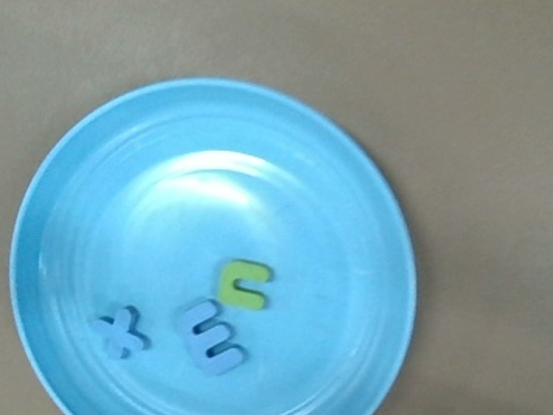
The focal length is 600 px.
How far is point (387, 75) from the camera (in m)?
0.289
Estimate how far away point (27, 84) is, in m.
0.306
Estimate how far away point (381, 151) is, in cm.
29.6
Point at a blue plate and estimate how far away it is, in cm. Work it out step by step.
Position in the image: (215, 275)
Endpoints: (20, 330), (405, 225)
Size in pixels = sqrt((405 - 20)^2 + (330 - 225)^2) = 399 px
Actual size: about 19.8 cm
Distance from the camera = focal length * actual size / size in pixels = 600 * 19.8 / 399 = 29.8 cm
